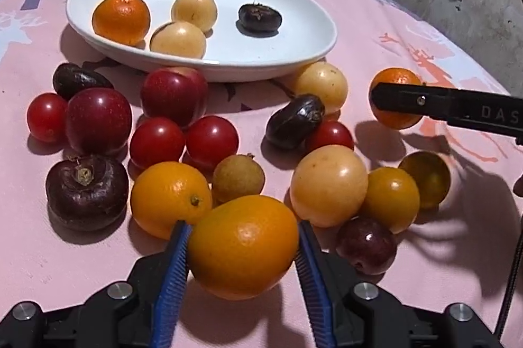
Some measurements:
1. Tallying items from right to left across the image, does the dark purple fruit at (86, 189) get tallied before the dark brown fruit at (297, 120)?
no
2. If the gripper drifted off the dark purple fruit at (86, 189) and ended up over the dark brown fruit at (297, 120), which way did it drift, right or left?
right
